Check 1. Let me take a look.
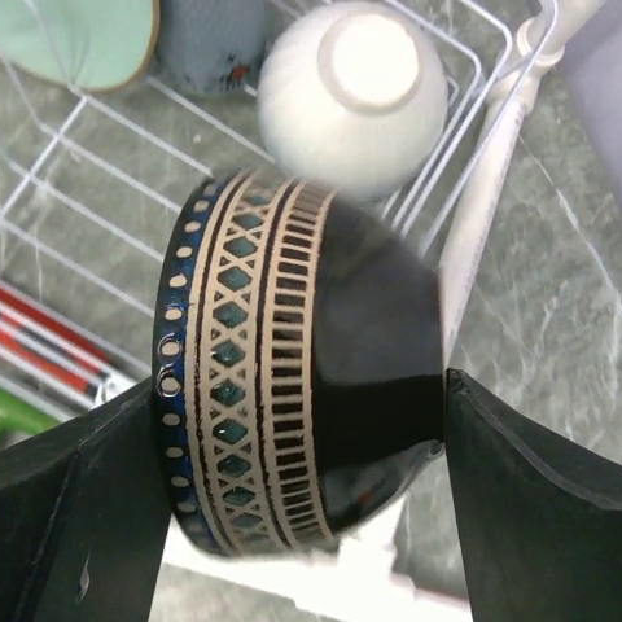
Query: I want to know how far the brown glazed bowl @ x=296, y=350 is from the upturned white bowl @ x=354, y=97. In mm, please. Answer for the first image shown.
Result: The real-world distance between the brown glazed bowl @ x=296, y=350 and the upturned white bowl @ x=354, y=97 is approximately 217 mm.
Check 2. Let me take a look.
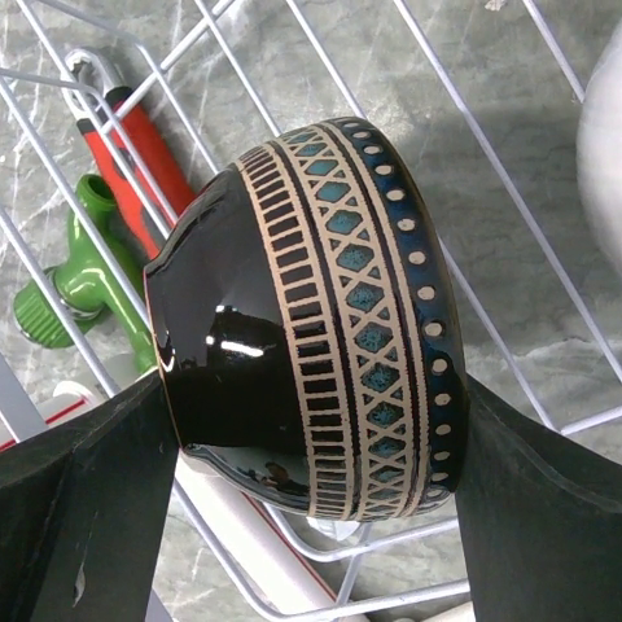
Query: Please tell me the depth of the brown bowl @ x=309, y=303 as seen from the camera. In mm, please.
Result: Relative to the camera, the brown bowl @ x=309, y=303 sits at a depth of 109 mm.
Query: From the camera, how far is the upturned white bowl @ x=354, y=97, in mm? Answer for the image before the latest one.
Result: The estimated depth of the upturned white bowl @ x=354, y=97 from the camera is 295 mm.
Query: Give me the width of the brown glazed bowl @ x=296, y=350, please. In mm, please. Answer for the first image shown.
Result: A grasp on the brown glazed bowl @ x=296, y=350 requires a jaw opening of about 66 mm.
